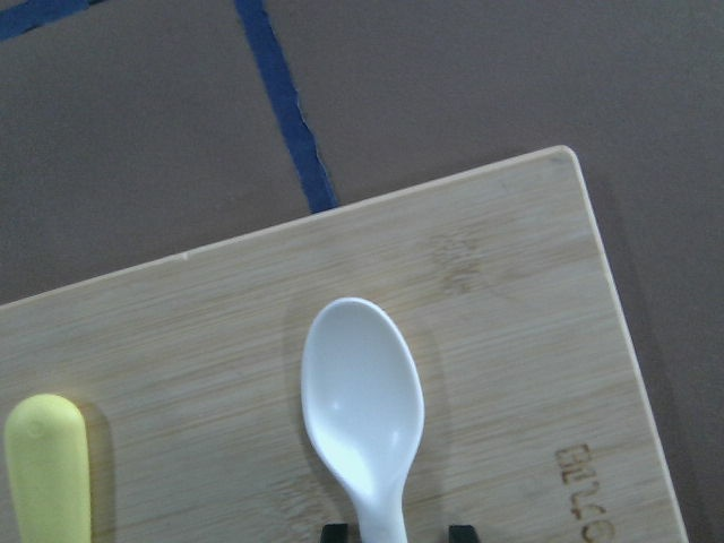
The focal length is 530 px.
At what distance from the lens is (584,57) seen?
168mm

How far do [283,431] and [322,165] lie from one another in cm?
8.3

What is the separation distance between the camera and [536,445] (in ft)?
0.500

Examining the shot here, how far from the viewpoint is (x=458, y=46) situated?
169 mm

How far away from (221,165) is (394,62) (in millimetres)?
65

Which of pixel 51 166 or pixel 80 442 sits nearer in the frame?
pixel 80 442

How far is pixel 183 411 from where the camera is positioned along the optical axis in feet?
0.505

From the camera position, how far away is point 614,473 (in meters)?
0.152

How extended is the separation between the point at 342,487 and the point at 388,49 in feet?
0.447

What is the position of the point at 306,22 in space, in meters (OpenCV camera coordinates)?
(-0.018, -0.082, 0.170)

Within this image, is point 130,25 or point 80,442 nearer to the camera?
point 80,442

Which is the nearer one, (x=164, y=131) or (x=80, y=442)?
(x=80, y=442)

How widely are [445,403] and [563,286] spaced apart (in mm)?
48

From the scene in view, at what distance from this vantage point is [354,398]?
0.148 metres

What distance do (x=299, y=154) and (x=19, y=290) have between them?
100 millimetres

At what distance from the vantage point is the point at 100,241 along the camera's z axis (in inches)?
6.69

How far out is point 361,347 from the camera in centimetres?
14.9

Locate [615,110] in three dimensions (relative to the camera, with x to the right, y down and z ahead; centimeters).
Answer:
(8.1, -5.3, 16.8)

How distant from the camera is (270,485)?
0.153 meters

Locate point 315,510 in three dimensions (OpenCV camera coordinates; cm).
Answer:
(-1.4, 6.9, 15.3)

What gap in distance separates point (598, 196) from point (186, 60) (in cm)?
14.0
